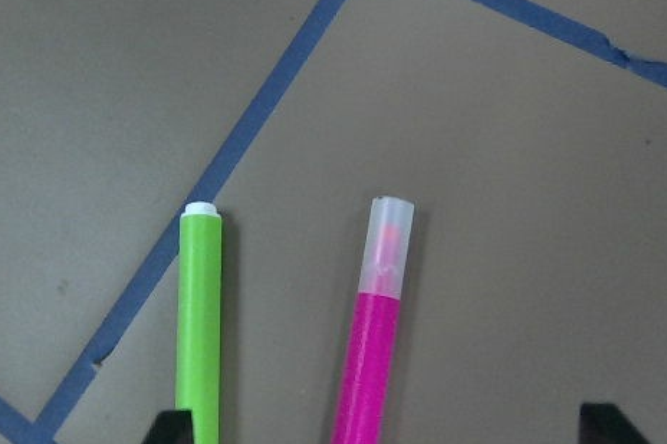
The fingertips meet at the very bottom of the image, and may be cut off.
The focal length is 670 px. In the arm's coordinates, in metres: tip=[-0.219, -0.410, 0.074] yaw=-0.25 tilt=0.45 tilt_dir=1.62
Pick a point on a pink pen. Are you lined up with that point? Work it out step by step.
Pink pen: pixel (364, 385)
Spot straight below the gripper: (401, 419)
Offset right in the image ≈ -0.011 m
Offset up in the image ≈ 0.012 m
Image right, in the arm's axes = (cos(yaw), sin(yaw)) = (cos(-0.25), sin(-0.25)) = (0.969, -0.247)
Image up, in the arm's axes = (-sin(yaw), cos(yaw)) = (0.247, 0.969)
Move = offset right · image right + offset up · image up = -0.011 · (0.969, -0.247) + 0.012 · (0.247, 0.969) = (-0.008, 0.014) m
New position = tip + move = (-0.219, -0.410) + (-0.008, 0.014) = (-0.227, -0.396) m
Length of the move = √((-0.008)² + 0.014²) = 0.016 m
Lined up (within 0.02 m)? 0.016 < 0.02, so yes
